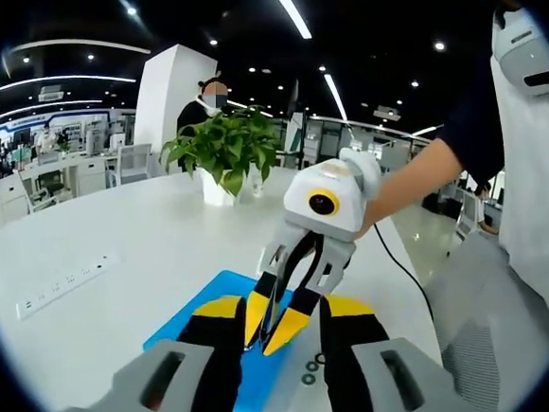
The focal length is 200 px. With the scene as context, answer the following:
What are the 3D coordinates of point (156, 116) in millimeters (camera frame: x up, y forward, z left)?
(1432, 2560, 1895)

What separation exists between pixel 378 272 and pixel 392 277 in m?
0.035

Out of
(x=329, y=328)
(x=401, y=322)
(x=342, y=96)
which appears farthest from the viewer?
(x=342, y=96)

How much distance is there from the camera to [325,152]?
17.953ft

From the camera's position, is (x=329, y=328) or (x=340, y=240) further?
(x=340, y=240)

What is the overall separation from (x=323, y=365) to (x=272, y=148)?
1.818ft

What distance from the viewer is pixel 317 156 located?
5.541m

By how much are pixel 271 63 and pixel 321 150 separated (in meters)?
2.889

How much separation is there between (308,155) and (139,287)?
5671 millimetres

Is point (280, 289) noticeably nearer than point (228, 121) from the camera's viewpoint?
Yes

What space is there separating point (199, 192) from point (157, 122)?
105.99 inches

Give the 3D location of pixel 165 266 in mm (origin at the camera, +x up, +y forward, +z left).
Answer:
(-111, 318, 202)

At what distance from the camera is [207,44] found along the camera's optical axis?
252.4 centimetres

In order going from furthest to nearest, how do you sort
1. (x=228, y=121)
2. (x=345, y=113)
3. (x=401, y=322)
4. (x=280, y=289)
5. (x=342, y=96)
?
(x=345, y=113)
(x=342, y=96)
(x=228, y=121)
(x=401, y=322)
(x=280, y=289)

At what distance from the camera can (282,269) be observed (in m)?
0.177

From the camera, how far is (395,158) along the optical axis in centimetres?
490.5

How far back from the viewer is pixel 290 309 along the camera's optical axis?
149 mm

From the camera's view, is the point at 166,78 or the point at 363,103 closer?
the point at 166,78

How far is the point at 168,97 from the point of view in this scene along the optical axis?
96.43 inches

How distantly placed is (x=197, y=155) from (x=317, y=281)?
0.503m

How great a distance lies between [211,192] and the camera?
0.652 meters

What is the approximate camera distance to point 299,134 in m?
1.919

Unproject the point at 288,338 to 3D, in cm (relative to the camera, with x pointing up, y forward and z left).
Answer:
(-10.3, 13.1, -1.0)
